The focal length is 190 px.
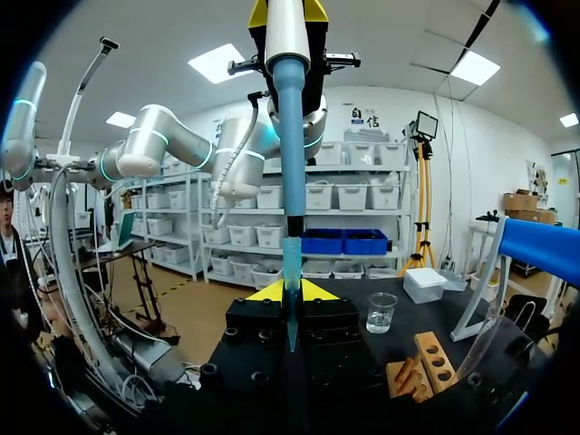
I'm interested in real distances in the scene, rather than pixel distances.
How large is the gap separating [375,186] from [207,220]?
2245 millimetres

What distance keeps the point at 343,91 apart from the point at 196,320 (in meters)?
3.148

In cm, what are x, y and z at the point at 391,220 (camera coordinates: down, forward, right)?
(11.5, 213.1, 119.1)

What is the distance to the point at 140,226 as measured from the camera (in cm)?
254.8

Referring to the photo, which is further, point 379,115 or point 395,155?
point 379,115

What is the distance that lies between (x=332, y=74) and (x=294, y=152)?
2543 mm

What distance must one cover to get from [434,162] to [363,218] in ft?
4.112

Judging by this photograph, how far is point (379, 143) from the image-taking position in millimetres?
1641

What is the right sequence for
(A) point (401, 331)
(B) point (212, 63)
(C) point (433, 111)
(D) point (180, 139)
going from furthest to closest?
(C) point (433, 111)
(B) point (212, 63)
(D) point (180, 139)
(A) point (401, 331)

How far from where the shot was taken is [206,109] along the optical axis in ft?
8.809

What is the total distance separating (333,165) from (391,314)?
1576mm

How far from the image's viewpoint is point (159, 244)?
103.11 inches

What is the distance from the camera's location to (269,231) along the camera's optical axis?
1943 mm

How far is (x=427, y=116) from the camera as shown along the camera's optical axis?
121.8cm

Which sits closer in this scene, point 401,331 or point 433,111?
point 401,331

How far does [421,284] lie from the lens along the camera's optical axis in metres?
0.419

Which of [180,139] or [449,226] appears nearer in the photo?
[180,139]

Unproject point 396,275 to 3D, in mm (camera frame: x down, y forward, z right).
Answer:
(649, 1642, 1030)

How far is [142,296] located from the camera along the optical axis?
3.616 feet

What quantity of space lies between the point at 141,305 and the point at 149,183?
200.6 centimetres

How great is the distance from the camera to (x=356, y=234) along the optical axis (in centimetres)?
208.5

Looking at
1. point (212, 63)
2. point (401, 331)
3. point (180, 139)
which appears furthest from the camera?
point (212, 63)

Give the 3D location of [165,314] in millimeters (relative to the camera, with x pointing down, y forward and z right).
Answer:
(991, 1335, -1239)
